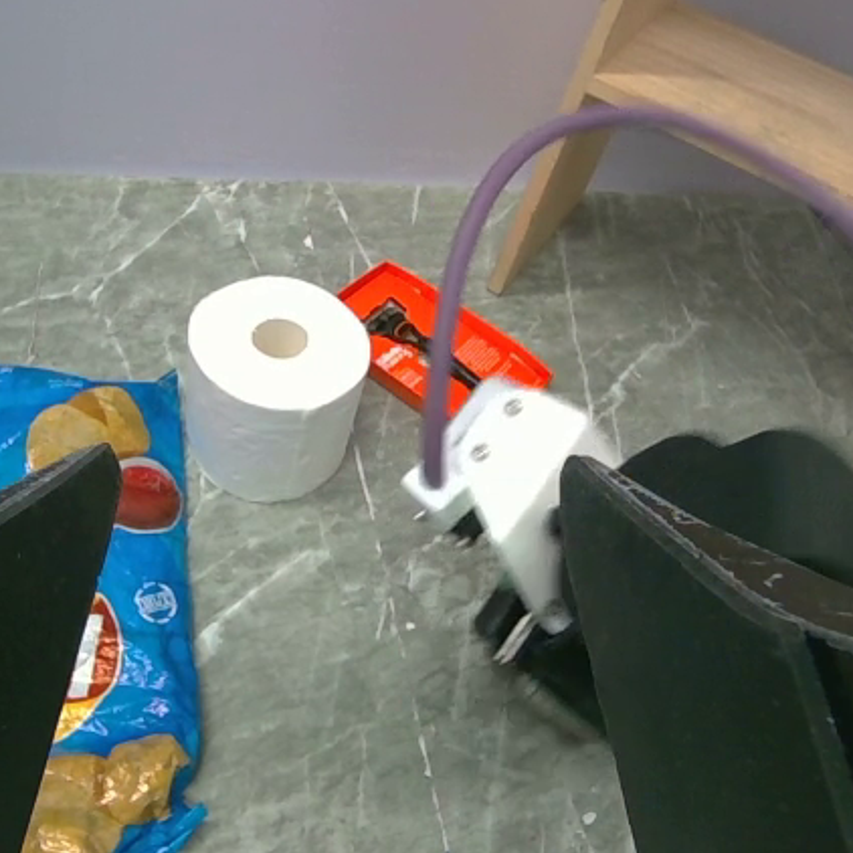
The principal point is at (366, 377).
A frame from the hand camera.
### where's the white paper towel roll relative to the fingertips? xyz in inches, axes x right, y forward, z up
[-1.9, 12.4, 0.7]

